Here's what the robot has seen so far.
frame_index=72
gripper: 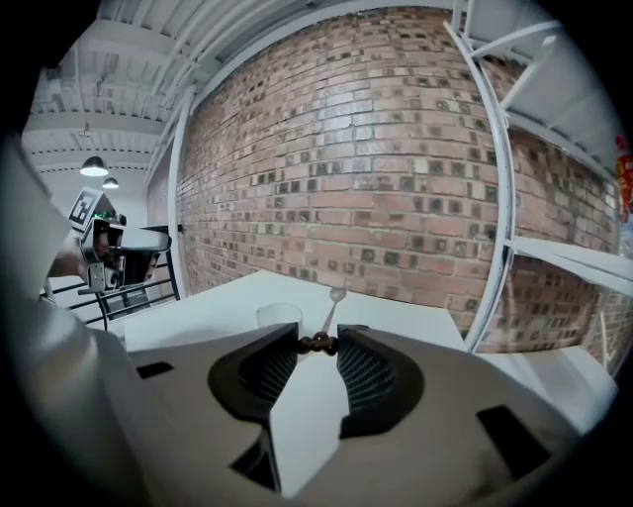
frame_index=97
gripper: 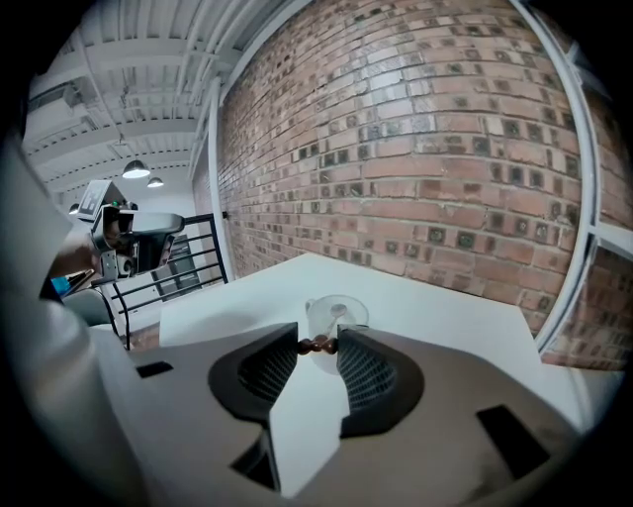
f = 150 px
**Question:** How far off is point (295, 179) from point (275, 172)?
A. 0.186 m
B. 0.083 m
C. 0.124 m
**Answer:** A

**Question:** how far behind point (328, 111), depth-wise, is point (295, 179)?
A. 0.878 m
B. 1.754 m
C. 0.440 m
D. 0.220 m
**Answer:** D

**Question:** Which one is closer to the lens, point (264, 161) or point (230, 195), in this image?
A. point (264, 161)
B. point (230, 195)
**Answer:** A

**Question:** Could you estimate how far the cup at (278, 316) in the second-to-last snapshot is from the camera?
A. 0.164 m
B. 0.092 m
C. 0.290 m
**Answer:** C

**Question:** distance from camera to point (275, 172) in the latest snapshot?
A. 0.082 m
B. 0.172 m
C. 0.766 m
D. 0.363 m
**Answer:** C

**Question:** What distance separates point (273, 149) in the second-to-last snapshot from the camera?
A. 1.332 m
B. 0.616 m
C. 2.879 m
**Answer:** B

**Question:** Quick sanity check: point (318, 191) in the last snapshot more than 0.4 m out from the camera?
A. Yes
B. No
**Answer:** A

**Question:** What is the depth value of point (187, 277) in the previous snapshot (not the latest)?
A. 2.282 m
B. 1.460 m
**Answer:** B

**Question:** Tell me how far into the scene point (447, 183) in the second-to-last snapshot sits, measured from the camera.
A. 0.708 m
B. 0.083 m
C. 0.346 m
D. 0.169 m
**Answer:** C

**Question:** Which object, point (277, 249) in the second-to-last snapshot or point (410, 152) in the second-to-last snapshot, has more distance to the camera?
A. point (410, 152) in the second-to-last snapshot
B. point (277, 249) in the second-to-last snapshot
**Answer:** B

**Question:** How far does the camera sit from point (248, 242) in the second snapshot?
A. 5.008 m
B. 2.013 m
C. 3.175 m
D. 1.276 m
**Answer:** D

